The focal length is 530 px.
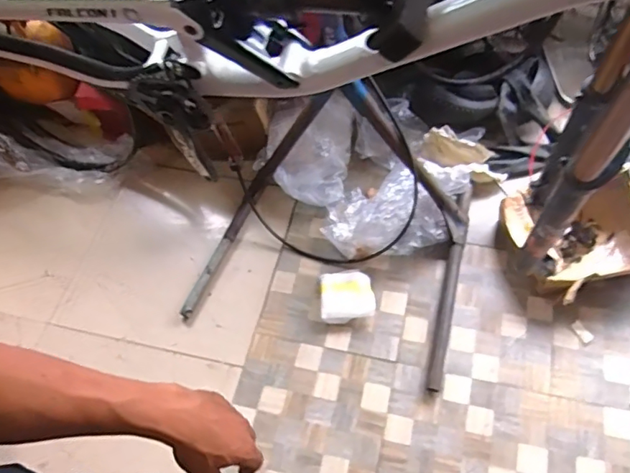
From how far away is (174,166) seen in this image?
1.841 metres

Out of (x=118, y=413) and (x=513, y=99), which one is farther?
(x=513, y=99)

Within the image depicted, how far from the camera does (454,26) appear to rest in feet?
2.062

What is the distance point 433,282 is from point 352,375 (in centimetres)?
35.8

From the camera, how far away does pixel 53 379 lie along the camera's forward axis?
1.517 feet

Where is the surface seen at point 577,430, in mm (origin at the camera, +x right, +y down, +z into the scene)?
(654, 485, 1293)

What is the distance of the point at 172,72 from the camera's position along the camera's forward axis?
0.828m

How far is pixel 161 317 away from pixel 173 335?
0.067 meters

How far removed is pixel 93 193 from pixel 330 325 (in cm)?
92.3

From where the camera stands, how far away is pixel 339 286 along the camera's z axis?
1.523 meters

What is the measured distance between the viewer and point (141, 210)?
69.86 inches

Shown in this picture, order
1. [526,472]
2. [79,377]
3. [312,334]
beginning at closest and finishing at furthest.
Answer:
[79,377], [526,472], [312,334]

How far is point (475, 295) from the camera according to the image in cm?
150.6

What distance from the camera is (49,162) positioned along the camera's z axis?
1834mm

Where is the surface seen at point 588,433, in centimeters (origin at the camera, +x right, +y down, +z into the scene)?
(68.2, 49.0, 129.0)

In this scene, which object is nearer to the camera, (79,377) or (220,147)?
(79,377)

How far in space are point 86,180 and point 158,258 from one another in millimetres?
407

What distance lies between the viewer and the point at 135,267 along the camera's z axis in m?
1.647

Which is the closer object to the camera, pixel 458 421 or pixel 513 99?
pixel 458 421

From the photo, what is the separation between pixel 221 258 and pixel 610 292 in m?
1.136

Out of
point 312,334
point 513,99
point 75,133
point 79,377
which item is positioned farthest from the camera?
point 75,133

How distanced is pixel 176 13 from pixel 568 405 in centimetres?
126.4

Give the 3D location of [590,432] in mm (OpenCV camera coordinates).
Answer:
(686, 488, 1290)
